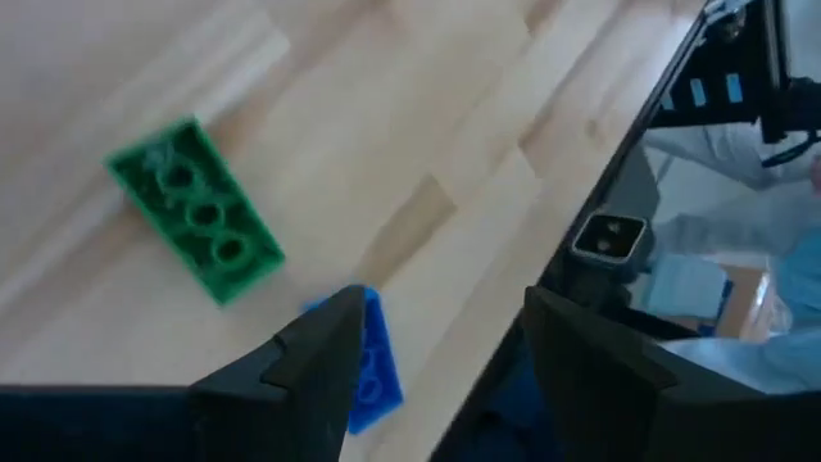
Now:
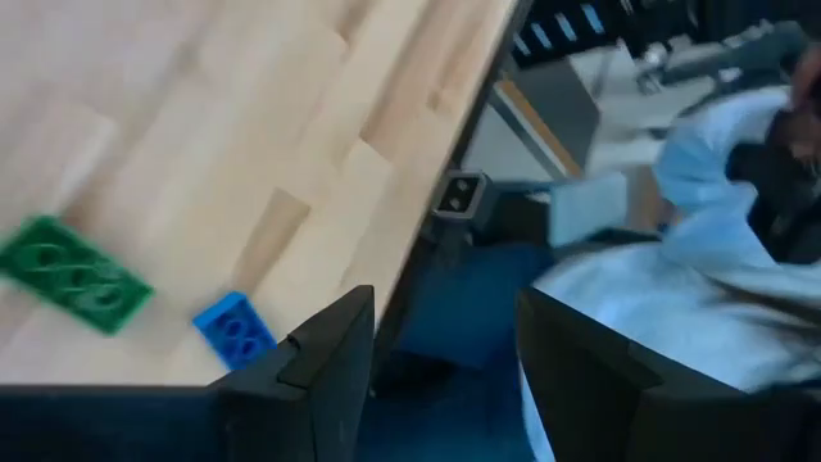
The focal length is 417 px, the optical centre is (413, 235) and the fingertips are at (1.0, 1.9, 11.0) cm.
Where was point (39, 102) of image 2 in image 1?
out of view
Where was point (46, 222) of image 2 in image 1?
[194, 128]
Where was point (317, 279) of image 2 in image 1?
[443, 294]
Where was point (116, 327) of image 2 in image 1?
[227, 295]
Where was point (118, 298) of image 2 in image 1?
[240, 256]
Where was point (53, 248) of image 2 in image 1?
[192, 166]
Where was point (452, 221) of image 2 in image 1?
[595, 264]
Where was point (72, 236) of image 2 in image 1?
[215, 157]
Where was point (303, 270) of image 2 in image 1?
[432, 279]
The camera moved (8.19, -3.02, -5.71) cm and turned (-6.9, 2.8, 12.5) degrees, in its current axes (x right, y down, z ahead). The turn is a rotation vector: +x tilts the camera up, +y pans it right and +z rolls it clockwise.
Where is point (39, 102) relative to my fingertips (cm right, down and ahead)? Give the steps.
In image 1: out of view, so can't triangulate
Depth by eye ≈ 20.7 cm
Right of the camera ≈ -18.8 cm
Down from the camera ≈ -6.7 cm
From the fingertips = (right, down, depth) − fingertips = (-18.8, -6.7, 20.7) − (1.0, 1.9, 11.0) = (-19.8, -8.6, 9.7) cm
If I closed now, would that point be between the fingertips? no
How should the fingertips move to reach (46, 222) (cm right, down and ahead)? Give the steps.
In image 1: (194, 128)
Lens distortion: small
Without the rotation = (194, 128) rotated by (6.9, -2.8, -12.5) degrees = (135, 125)
Disparity in y = 125 − 222 = -97 px
Pixels from centre = 125 − 235 = -110 px
Depth = (focal length × move down − pixels from centre × move ahead) / disparity = (417 × (-3.02) − (-110) × (-5.71)) / (-97) = (-1259.34 − 628.1) / (-97) = -1887.44 / (-97) = 19.5 cm
Right of the camera ≈ -17.4 cm
Down from the camera ≈ -0.6 cm
From the fingertips = (right, down, depth) − fingertips = (-17.4, -0.6, 19.5) − (1.0, 1.9, 11.0) = (-18.4, -2.5, 8.5) cm
If I closed now, would that point be between the fingertips? no
